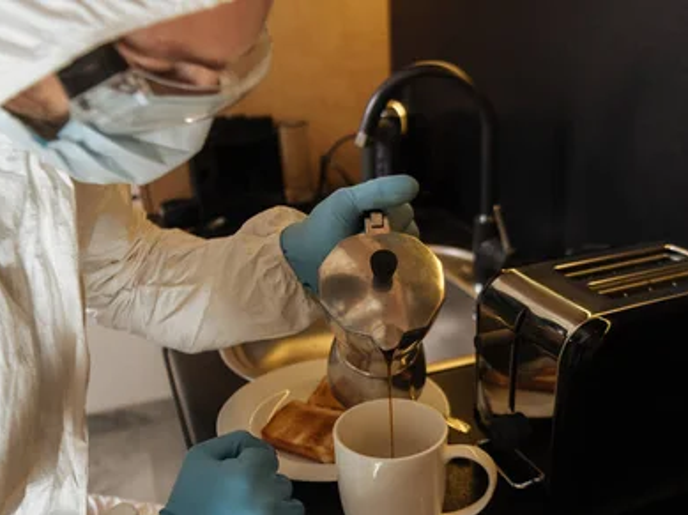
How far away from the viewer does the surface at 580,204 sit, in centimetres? 115.2 centimetres
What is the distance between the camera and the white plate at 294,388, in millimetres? 912 millimetres
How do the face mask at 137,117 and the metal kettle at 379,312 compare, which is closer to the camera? the face mask
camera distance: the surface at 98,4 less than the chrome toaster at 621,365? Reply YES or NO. YES
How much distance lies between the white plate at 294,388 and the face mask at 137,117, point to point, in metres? 0.410 metres
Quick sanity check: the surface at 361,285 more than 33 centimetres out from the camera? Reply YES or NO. YES
